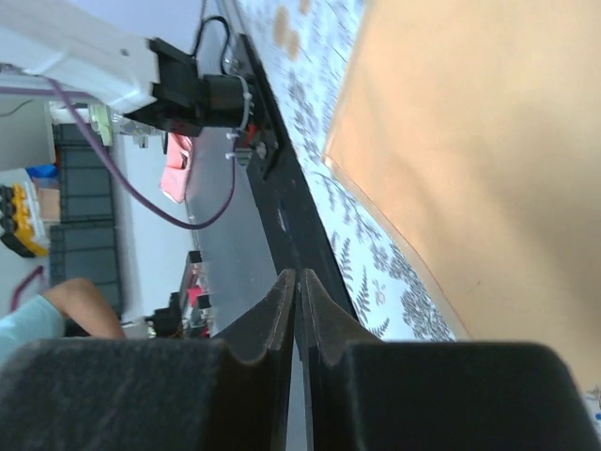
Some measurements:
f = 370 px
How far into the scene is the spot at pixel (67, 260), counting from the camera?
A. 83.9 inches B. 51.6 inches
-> A
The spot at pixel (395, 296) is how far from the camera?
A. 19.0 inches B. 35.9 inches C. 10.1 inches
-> C
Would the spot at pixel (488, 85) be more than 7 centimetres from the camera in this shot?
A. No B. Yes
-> B
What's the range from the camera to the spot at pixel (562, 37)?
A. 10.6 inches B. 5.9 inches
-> B
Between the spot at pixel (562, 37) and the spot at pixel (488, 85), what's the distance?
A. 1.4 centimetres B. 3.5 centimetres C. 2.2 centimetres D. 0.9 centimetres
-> B
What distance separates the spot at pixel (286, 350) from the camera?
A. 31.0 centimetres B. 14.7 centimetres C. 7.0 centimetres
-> C
